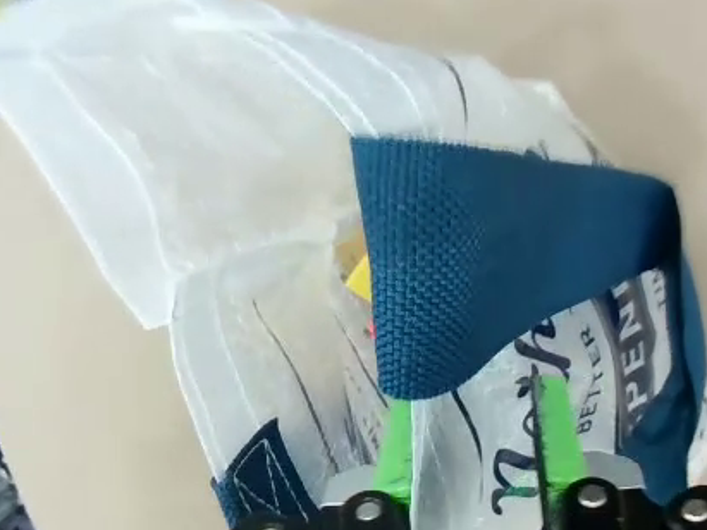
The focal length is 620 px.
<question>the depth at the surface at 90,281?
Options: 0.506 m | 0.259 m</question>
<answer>0.506 m</answer>
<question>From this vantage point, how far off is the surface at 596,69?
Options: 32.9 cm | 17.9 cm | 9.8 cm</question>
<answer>32.9 cm</answer>
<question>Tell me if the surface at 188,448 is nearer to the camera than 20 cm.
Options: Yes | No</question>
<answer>No</answer>
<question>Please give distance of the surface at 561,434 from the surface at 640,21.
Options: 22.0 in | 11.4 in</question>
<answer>11.4 in</answer>
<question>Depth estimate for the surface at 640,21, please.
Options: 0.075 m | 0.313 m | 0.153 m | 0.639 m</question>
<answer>0.313 m</answer>
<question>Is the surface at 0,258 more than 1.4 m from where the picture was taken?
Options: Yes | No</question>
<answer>No</answer>
